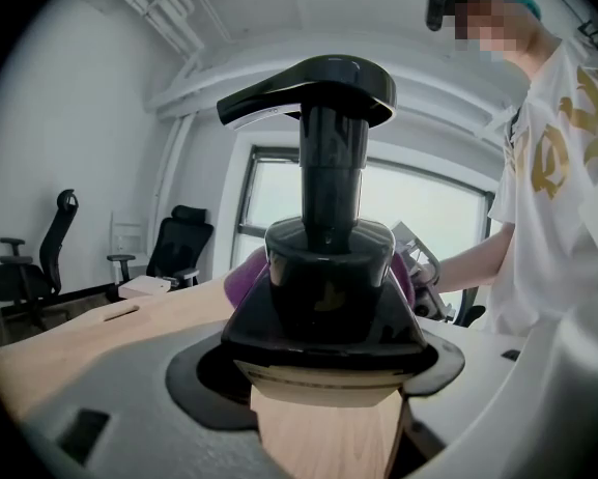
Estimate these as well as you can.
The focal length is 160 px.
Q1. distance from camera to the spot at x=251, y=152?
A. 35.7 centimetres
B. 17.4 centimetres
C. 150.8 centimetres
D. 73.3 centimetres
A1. C. 150.8 centimetres

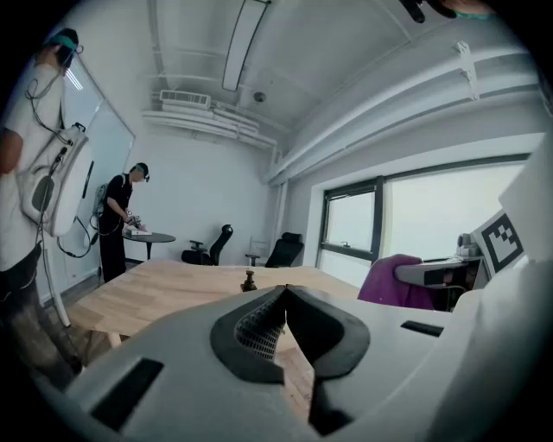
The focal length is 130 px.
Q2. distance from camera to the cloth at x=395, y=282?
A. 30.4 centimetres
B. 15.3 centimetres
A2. B. 15.3 centimetres

